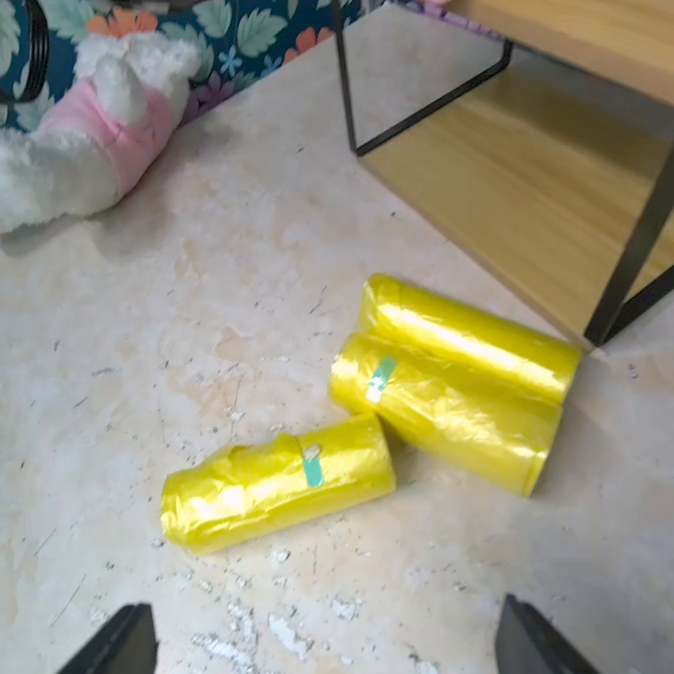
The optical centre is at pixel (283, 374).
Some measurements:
<question>xyz of the yellow roll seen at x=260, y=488 relative to the camera, in cm, axes x right, y down, z forward.</question>
<answer>(-3.0, 6.7, 26.8)</answer>
